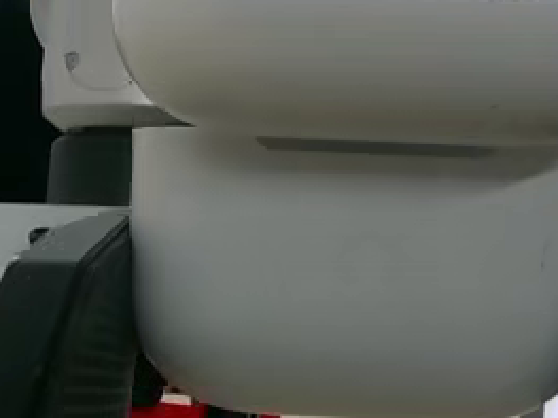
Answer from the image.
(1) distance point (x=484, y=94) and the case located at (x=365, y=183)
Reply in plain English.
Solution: Point (x=484, y=94) and the case located at (x=365, y=183) sit about 1.6cm from each other.
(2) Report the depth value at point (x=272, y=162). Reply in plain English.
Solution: Point (x=272, y=162) is at a depth of 8.4cm.
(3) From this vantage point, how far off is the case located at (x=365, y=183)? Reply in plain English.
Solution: The camera sees the case located at (x=365, y=183) at a depth of 8.3cm.
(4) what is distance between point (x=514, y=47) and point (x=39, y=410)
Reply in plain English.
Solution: The estimated distance from point (x=39, y=410) to point (x=514, y=47) is 4.9cm.
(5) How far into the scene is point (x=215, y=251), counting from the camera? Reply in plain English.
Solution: The camera sees point (x=215, y=251) at a depth of 8.6cm.
